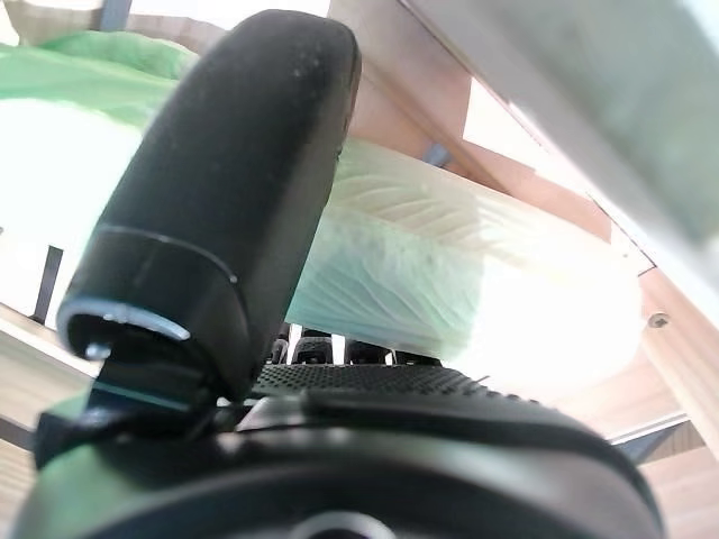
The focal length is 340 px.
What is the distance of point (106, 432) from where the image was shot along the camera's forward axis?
0.050 m

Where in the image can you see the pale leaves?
(449,282)
